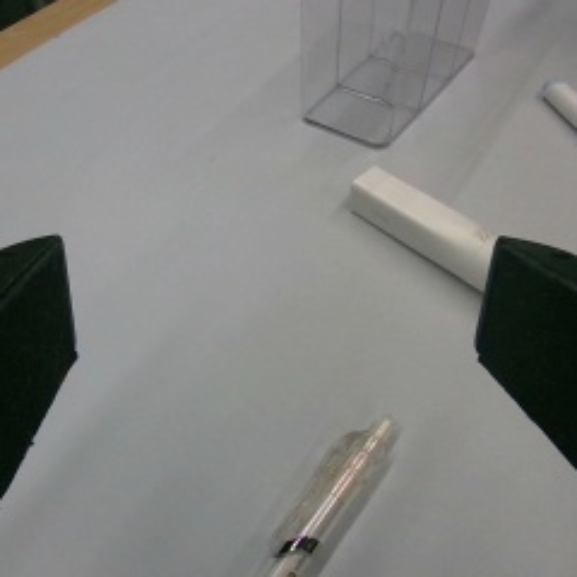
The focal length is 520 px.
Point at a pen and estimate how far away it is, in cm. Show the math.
Location: (352, 467)
Endpoints: (310, 484), (354, 513)
Size in the image = sqrt((354 - 310)^2 + (513 - 484)^2) = 53 px
Actual size: about 1.9 cm
Depth = focal length * actual size / size in the image = 520 * 1.9 / 53 = 18.6 cm
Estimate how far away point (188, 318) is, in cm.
24.7
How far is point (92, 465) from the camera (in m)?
0.208
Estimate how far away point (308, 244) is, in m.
0.267
